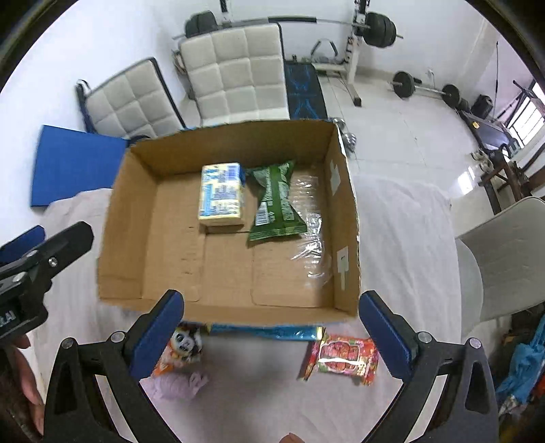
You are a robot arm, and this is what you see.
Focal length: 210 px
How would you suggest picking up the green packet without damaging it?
Grip it gently across its middle and lift it straight up, so the soft wrapper isn't crushed or torn.
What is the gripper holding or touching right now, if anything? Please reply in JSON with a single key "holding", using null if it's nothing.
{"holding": null}
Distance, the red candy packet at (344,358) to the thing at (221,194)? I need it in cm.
Roughly 29.5 cm.
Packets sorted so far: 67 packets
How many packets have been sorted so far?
So far, 67 packets have been sorted.
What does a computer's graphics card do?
It processes and renders the images that a computer shows on its screen.
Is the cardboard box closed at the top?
No, it's open.
